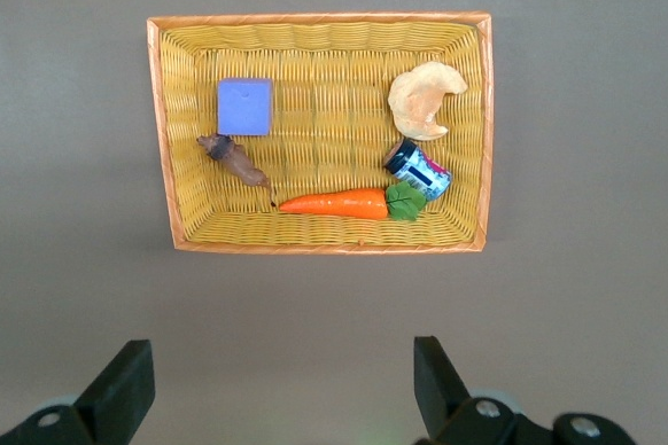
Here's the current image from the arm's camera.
In the approach direction, what's the distance between the fingertips and the purple cube in cm?
37.2 centimetres

Fingertips to the carrot at [356, 203], what's the distance in cm?
41.0 centimetres

If the gripper were to line up with the purple cube, would it shift left or right?
Left

How far does the yellow woven tray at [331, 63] sit to either side of the jaws in cm?
3.5 centimetres right

